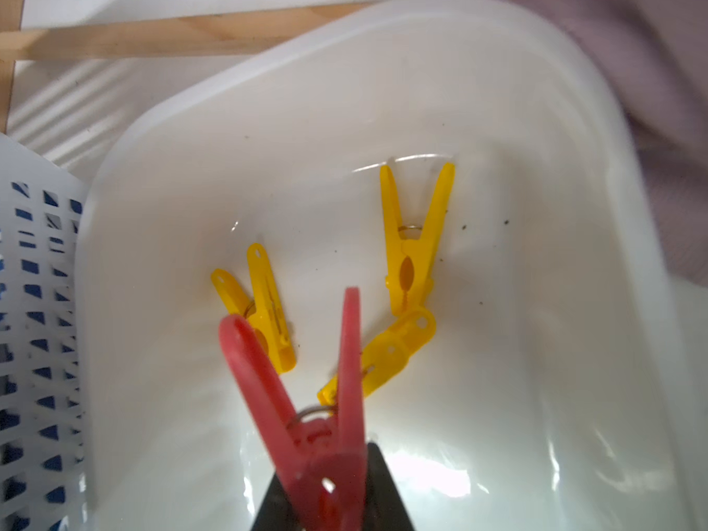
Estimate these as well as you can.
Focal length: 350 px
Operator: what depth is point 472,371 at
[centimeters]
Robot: 13.8 cm.
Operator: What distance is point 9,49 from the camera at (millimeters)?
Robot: 224 mm.
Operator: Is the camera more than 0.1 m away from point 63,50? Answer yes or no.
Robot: Yes.
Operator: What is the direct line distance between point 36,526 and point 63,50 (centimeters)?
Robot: 24.9 cm.
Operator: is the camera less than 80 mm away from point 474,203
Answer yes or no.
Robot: No.
